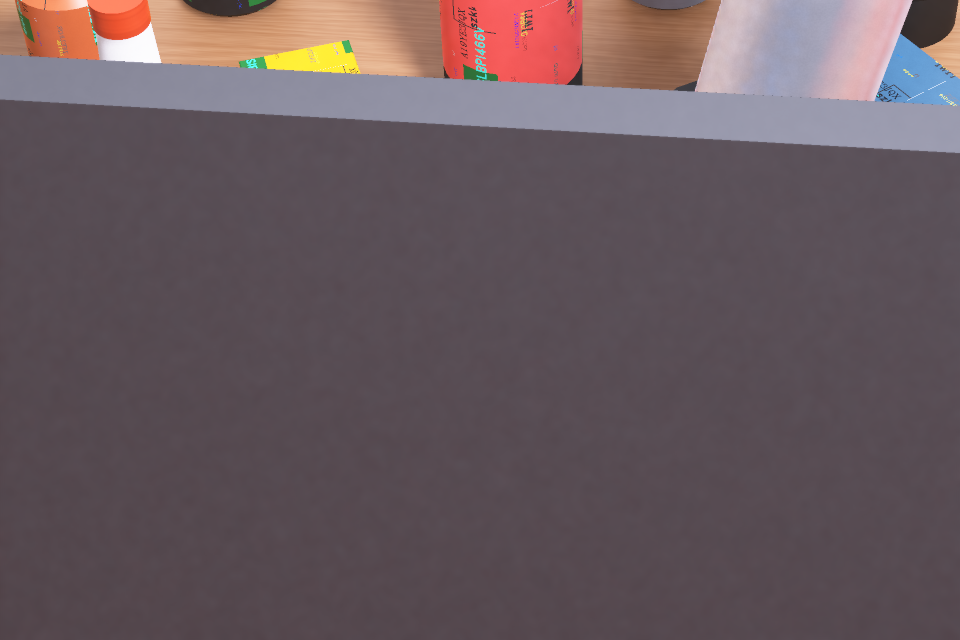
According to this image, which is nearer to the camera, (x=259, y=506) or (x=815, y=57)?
(x=259, y=506)

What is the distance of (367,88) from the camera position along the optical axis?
1.969 ft

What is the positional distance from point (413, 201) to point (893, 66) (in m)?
0.751

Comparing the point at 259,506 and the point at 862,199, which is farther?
the point at 259,506

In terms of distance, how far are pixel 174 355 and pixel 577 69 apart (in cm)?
65.3

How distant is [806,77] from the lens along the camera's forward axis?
897 millimetres

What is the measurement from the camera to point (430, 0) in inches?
55.45

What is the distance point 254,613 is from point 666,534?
169 mm

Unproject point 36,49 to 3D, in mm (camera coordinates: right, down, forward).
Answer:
(-269, -164, 1254)

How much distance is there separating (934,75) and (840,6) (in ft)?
1.455

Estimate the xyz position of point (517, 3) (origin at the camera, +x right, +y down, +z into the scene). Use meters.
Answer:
(0.022, -0.187, 1.217)

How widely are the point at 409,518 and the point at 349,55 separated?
64.8cm

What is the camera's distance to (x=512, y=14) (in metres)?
1.223

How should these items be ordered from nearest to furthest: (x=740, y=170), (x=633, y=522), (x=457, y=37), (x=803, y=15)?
(x=740, y=170) < (x=633, y=522) < (x=803, y=15) < (x=457, y=37)

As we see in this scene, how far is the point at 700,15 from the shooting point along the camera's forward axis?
138.6cm

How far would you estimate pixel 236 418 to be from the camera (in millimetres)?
698

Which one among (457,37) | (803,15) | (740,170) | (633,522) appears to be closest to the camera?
(740,170)

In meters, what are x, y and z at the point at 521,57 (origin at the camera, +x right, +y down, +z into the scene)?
(0.025, -0.159, 1.247)

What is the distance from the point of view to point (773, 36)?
88.8 cm

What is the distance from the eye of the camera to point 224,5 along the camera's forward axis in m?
1.390

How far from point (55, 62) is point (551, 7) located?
2.121ft

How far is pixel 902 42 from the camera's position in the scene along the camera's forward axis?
1314 millimetres
